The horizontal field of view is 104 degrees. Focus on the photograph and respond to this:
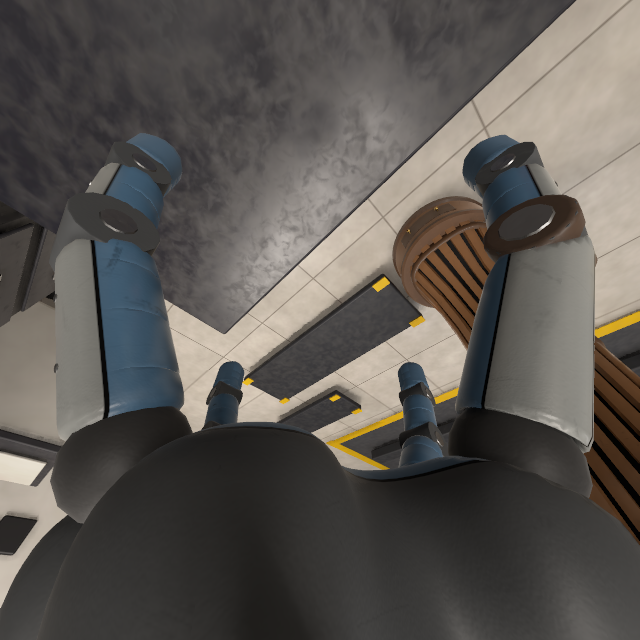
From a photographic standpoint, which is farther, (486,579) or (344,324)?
(344,324)

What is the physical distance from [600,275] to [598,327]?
573 millimetres

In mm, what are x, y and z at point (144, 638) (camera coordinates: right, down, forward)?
(-14, 26, 21)

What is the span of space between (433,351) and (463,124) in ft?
5.346

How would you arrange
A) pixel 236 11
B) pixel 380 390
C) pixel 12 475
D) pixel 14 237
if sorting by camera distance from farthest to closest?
pixel 380 390, pixel 12 475, pixel 14 237, pixel 236 11

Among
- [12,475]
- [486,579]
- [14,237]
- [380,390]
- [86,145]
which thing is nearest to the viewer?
[486,579]

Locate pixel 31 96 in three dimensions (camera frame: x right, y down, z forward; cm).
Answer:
(-56.5, -43.7, 49.0)

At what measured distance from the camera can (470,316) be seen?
3.757 feet

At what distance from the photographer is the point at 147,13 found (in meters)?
0.420

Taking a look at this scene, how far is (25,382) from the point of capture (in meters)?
1.447

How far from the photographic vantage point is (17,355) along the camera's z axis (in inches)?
58.40

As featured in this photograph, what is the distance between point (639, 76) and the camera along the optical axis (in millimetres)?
1096

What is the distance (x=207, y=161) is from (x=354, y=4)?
0.377 m

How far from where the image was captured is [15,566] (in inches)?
88.95

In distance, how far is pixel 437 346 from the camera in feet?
7.196

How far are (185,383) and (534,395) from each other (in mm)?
3006

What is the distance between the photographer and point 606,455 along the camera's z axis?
0.663 meters

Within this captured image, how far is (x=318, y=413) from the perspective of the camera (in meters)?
2.678

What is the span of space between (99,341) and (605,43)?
6.385ft

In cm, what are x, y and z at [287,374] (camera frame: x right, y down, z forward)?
(-29.3, 49.1, 225.6)

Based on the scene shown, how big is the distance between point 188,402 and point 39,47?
9.686ft

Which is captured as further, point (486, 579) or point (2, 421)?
point (2, 421)

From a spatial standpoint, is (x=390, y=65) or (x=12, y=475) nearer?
(x=390, y=65)
